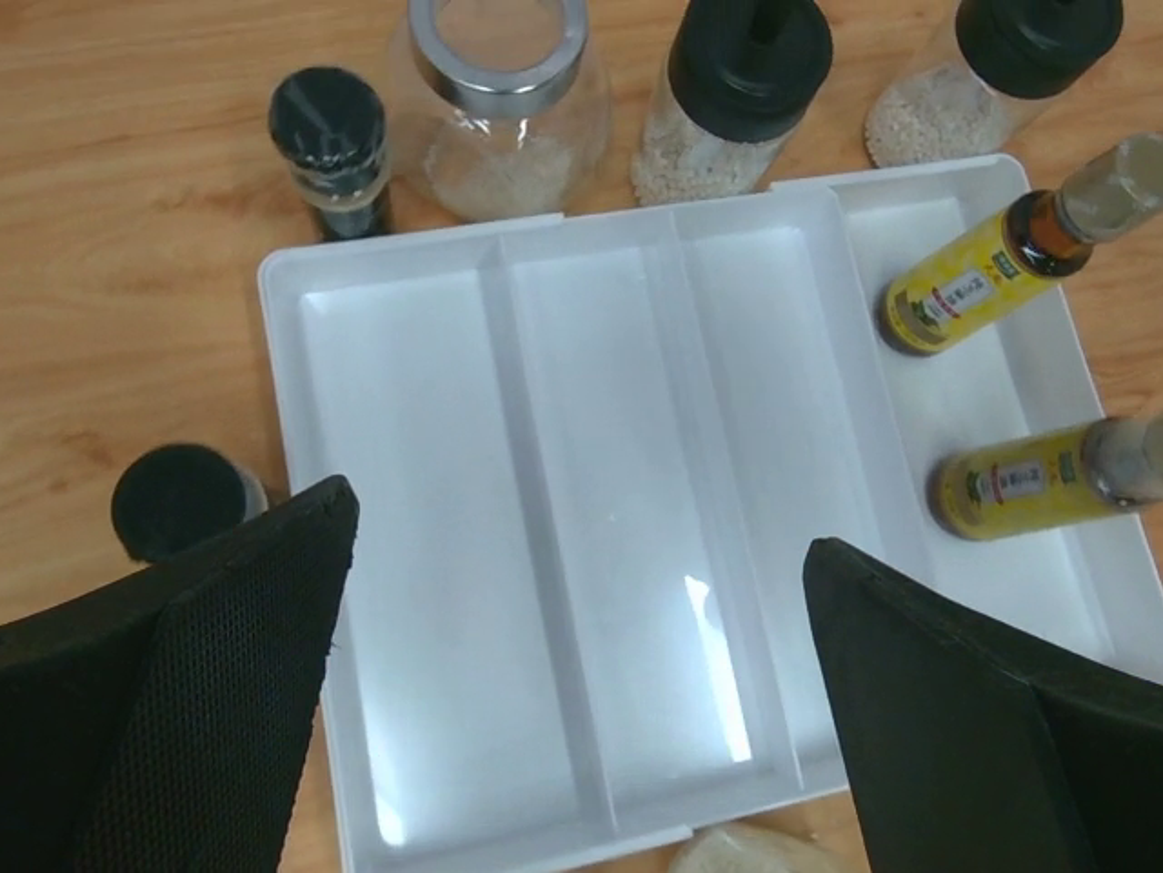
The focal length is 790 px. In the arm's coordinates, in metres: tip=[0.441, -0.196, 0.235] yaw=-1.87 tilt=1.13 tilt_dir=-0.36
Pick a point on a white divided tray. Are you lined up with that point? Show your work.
White divided tray: pixel (613, 408)
Spot straight below the gripper: (524, 601)
Error right in the picture ≈ 0.039 m
Error up in the picture ≈ 0.091 m
Picture right, in the arm's axes = (cos(yaw), sin(yaw)) = (cos(-1.87), sin(-1.87)) = (-0.295, -0.956)
Picture up, in the arm's axes = (-sin(yaw), cos(yaw)) = (0.956, -0.295)
Move = error right * picture right + error up * picture up = 0.039 * (-0.295, -0.956) + 0.091 * (0.956, -0.295) = (0.075, -0.064) m
Target = tip + move = (0.441, -0.196) + (0.075, -0.064) = (0.516, -0.260) m
Distance to move = sqrt(0.075^2 + (-0.064)^2) = 0.099 m
Lined up (within 0.02 m)? 0.099 >= 0.02, so no
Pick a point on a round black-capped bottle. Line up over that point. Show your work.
Round black-capped bottle: pixel (324, 110)
Spot straight below the gripper: (524, 601)
Error right in the picture ≈ -0.083 m
Error up in the picture ≈ 0.163 m
Picture right, in the arm's axes = (cos(yaw), sin(yaw)) = (cos(-1.87), sin(-1.87)) = (-0.295, -0.956)
Picture up, in the arm's axes = (-sin(yaw), cos(yaw)) = (0.956, -0.295)
Move = error right * picture right + error up * picture up = -0.083 * (-0.295, -0.956) + 0.163 * (0.956, -0.295) = (0.180, 0.031) m
Target = tip + move = (0.441, -0.196) + (0.180, 0.031) = (0.621, -0.165) m
Distance to move = sqrt(0.180^2 + 0.031^2) = 0.183 m
Lined up already (within 0.02 m)? 0.183 >= 0.02, so no
